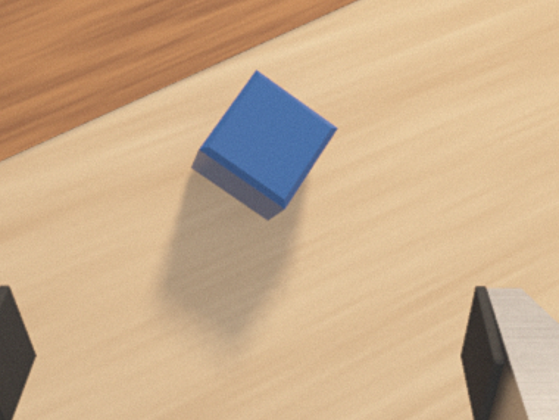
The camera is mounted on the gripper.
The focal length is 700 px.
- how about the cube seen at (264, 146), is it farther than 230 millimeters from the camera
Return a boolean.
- False
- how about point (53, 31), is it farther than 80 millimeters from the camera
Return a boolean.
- True
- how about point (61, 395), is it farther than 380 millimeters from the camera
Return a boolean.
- False
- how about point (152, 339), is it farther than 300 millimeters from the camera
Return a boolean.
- False
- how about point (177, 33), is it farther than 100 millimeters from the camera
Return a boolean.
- True
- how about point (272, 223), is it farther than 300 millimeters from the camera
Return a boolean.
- False
